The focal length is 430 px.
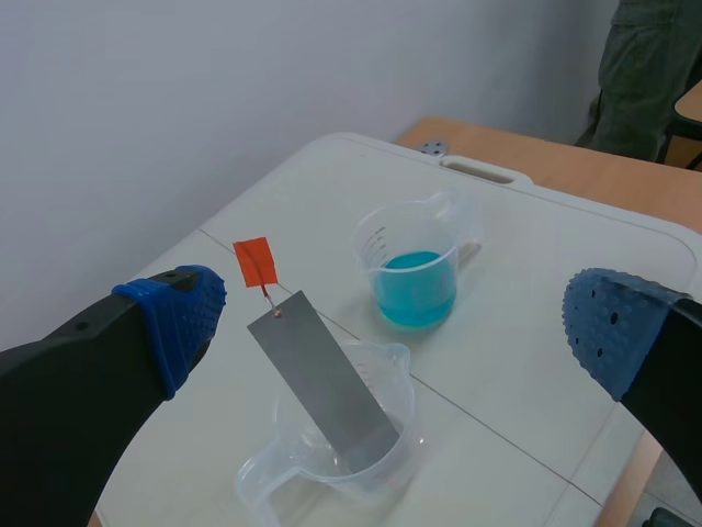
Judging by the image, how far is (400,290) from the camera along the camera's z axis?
367 mm

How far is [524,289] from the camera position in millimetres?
401

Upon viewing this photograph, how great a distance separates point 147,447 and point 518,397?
0.328 metres

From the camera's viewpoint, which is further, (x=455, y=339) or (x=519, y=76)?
(x=519, y=76)

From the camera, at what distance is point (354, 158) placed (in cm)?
62.9

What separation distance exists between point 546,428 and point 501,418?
0.032 m

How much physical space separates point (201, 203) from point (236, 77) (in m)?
0.214

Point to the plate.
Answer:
[323,379]

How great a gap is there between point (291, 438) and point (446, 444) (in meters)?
0.121

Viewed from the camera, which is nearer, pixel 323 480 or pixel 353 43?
pixel 323 480

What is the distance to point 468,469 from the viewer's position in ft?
1.015

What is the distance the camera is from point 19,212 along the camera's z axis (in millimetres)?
559

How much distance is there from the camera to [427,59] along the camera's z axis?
949 millimetres

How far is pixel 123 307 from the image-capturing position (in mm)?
82

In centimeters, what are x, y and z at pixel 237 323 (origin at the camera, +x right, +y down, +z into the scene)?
(-12.7, 5.6, 46.9)

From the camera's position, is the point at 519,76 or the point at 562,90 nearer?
the point at 519,76

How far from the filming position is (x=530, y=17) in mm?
1135

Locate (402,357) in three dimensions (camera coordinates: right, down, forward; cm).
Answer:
(3.1, 5.7, 28.6)
